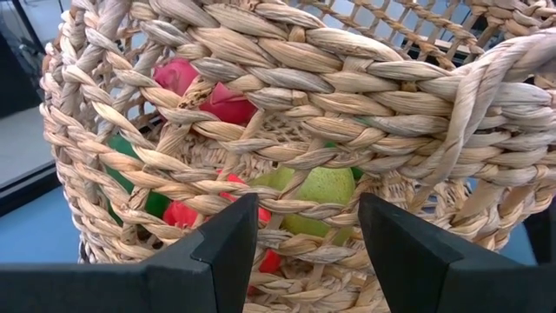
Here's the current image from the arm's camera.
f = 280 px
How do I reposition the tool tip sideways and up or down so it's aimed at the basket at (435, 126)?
Right 4.0 centimeters / up 3.4 centimeters
